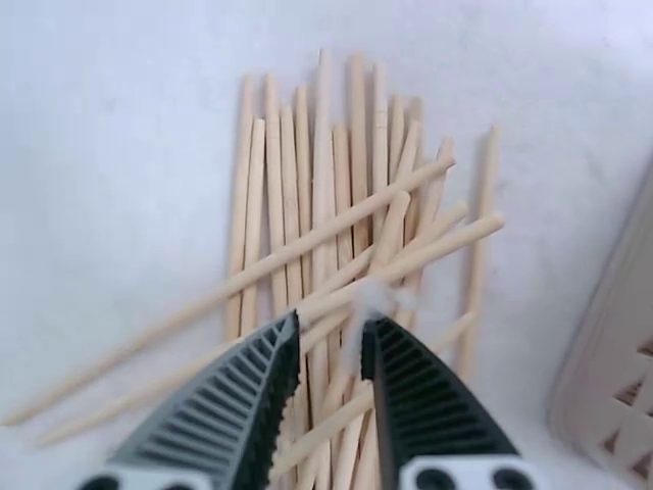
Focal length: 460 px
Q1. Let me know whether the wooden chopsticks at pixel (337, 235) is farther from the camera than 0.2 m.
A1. no

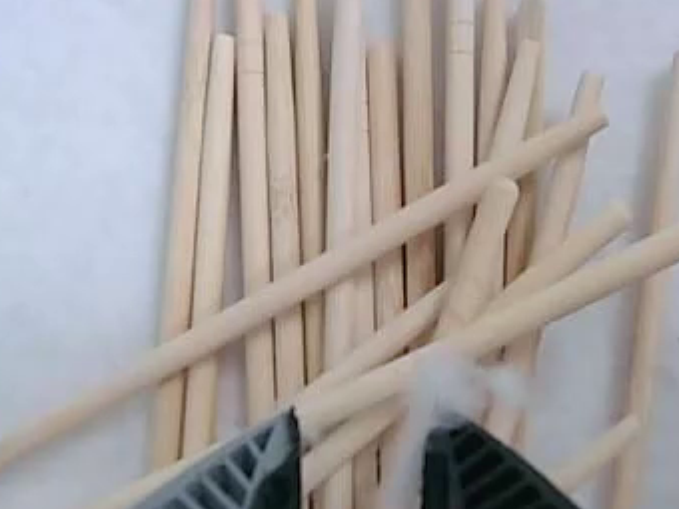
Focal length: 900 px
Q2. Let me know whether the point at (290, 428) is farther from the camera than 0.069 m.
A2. yes

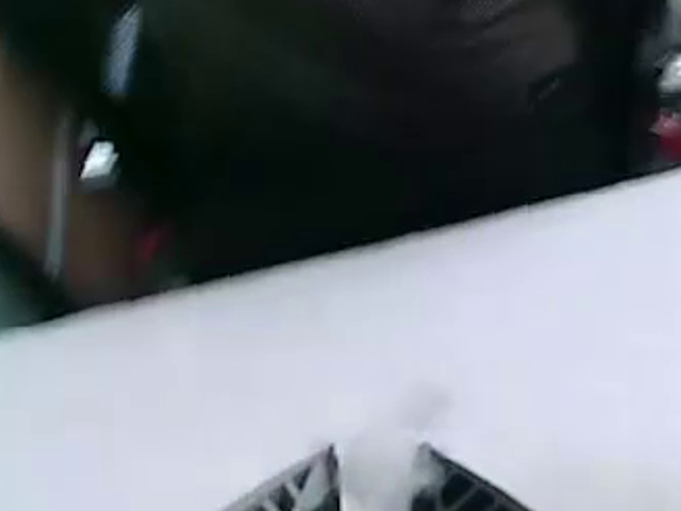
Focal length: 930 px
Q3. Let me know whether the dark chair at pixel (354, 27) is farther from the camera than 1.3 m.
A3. no

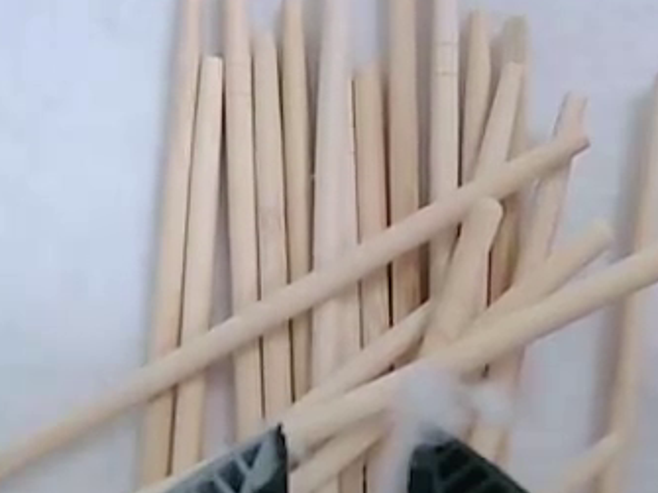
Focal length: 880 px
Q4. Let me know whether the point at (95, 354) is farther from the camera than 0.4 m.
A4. no

